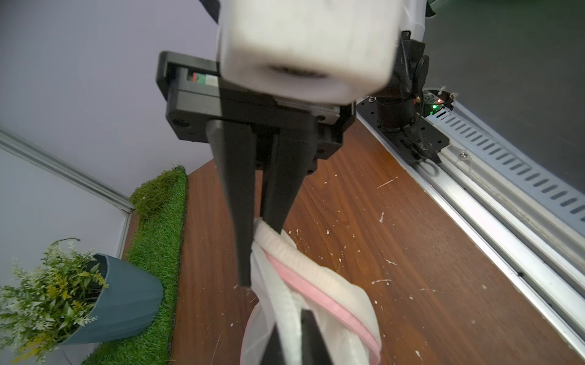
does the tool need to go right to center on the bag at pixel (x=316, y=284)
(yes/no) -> yes
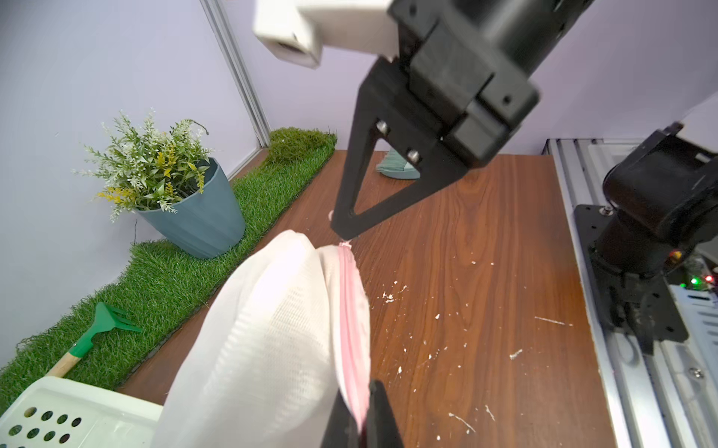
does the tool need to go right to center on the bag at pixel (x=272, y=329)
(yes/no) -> no
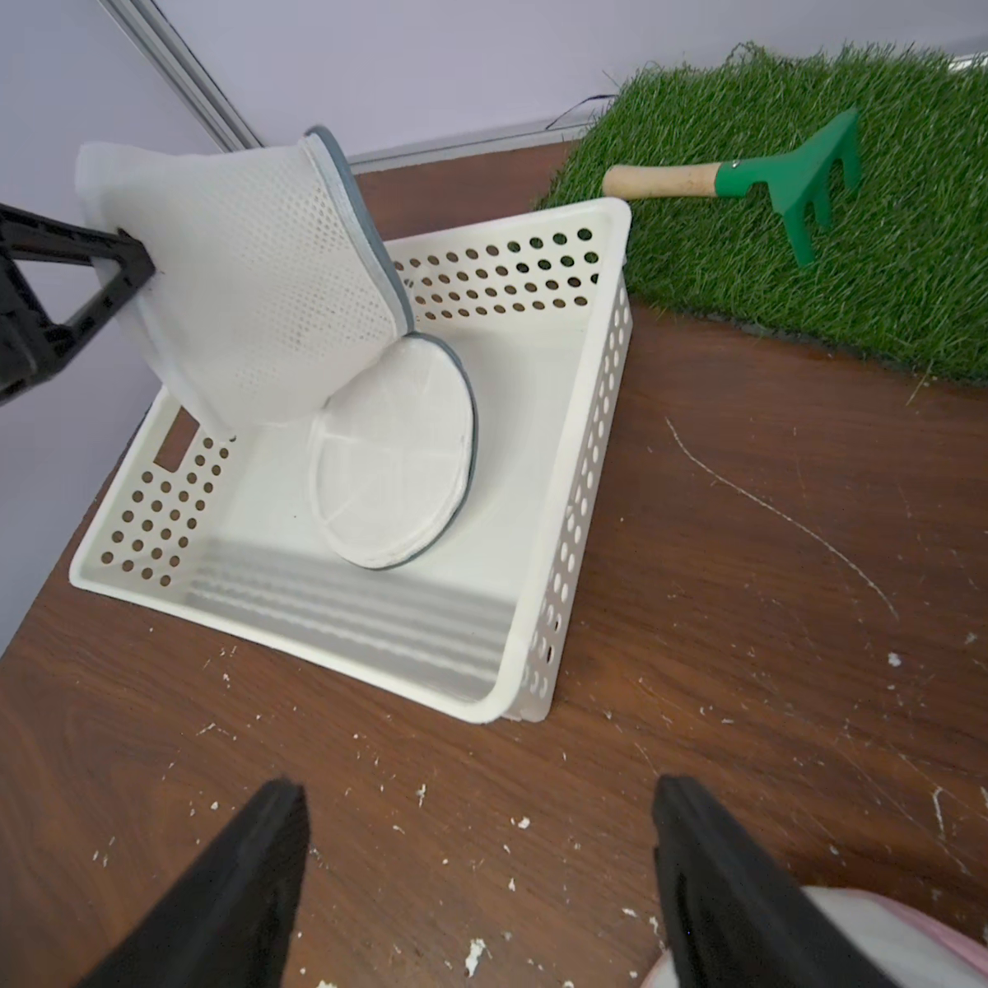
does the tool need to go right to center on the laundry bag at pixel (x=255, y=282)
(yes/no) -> no
